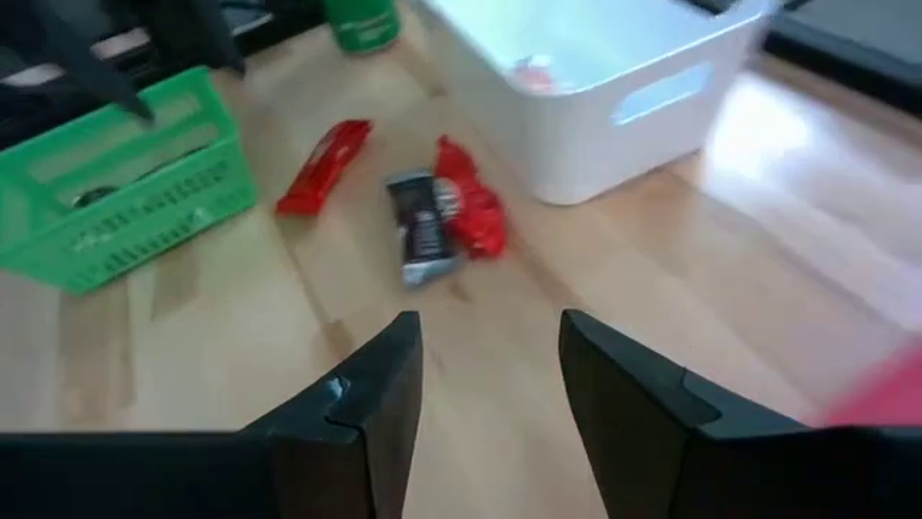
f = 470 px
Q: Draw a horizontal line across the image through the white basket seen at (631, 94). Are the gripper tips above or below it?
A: Below.
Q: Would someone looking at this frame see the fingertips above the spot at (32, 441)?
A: Yes.
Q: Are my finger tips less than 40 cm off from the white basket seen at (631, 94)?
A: Yes.
